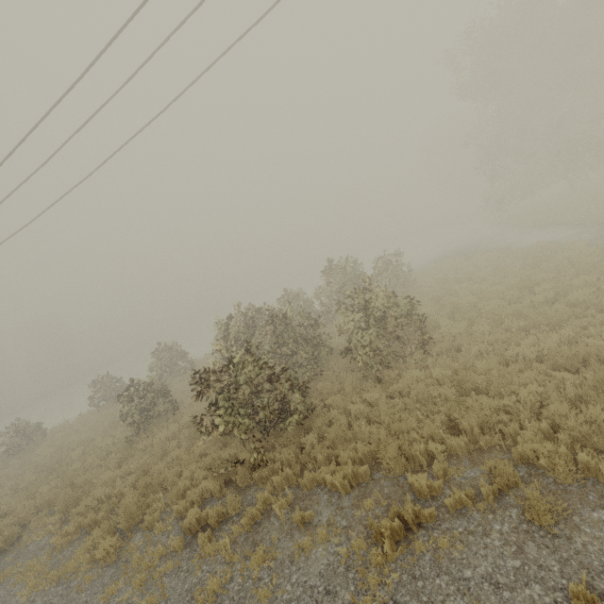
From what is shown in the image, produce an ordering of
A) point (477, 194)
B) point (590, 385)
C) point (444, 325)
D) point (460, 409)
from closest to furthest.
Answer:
point (590, 385) → point (460, 409) → point (444, 325) → point (477, 194)

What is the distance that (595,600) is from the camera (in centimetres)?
317

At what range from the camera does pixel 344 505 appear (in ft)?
18.6

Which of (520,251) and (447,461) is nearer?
(447,461)

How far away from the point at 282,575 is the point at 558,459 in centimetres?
462

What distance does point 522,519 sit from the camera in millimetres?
4246

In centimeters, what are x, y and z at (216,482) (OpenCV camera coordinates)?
(-215, 455, 760)

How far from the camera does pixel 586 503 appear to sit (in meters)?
4.12

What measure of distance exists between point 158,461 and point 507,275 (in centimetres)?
1585

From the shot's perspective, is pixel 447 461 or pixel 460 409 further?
pixel 460 409

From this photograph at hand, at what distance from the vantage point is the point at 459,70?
26594 mm

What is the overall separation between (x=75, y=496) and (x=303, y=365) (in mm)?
8252

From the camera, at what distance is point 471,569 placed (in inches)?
155

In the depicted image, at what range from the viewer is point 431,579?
158 inches

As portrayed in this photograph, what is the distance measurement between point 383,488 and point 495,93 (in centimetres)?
3042

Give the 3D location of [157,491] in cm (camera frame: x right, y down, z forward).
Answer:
(-426, 556, 888)

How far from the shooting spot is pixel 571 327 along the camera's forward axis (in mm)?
7680

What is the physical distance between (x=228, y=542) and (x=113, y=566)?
3.25 m

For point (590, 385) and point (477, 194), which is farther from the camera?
point (477, 194)

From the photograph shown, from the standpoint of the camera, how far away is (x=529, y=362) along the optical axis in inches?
291

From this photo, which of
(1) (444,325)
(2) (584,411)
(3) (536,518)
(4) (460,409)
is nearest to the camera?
(3) (536,518)

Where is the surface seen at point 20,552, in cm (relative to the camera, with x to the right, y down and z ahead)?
(-808, 719, 866)
